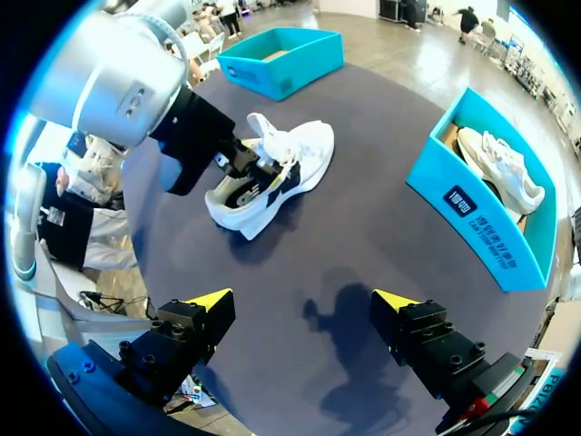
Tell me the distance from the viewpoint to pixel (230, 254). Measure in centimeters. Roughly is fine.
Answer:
36 centimeters.
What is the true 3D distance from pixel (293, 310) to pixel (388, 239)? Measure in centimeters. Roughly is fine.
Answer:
21 centimeters.
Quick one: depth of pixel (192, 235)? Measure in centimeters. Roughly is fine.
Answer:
39 centimeters.
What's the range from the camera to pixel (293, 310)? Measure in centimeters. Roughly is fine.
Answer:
31 centimeters.
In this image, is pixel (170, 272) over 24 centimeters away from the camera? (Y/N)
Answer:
Y.
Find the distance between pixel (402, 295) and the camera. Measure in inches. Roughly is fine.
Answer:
11 inches.
